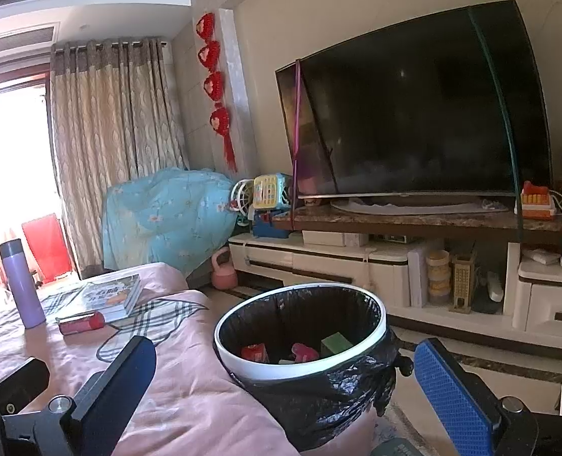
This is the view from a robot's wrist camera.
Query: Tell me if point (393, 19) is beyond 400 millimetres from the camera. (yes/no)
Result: yes
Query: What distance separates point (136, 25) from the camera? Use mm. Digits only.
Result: 1873
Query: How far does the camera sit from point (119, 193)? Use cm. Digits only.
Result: 199.0
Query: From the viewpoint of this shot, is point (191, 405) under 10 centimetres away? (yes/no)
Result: no
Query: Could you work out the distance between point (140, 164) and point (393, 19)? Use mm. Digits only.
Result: 2027
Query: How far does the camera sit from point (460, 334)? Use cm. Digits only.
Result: 88.2
